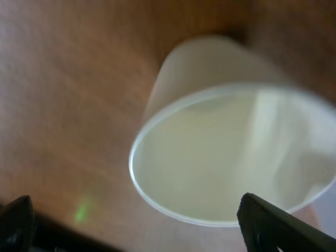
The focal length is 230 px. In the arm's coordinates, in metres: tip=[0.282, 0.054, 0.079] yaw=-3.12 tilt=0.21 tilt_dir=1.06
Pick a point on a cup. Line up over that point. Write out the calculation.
Cup: pixel (237, 160)
Going straight down, the gripper lands at: (139, 191)
Gap right in the image ~ 0.051 m
Gap up in the image ~ -0.006 m, ignoring height (the point only appears above the landing spot because of the viewpoint)
Image right, in the arm's axes = (cos(yaw), sin(yaw)) = (cos(-3.12), sin(-3.12)) = (-1.000, -0.022)
Image up, in the arm's axes = (-sin(yaw), cos(yaw)) = (0.022, -1.000)
Move = gap right * image right + gap up * image up = 0.051 * (-1.000, -0.022) + (-0.006) * (0.022, -1.000) = (-0.051, 0.005) m
Goal = tip + move = (0.282, 0.054) + (-0.051, 0.005) = (0.231, 0.059) m
Distance to move = sqrt((-0.051)**2 + 0.005**2) = 0.051 m
Lined up before moving (within 0.02 m)? 0.051 >= 0.02, so no
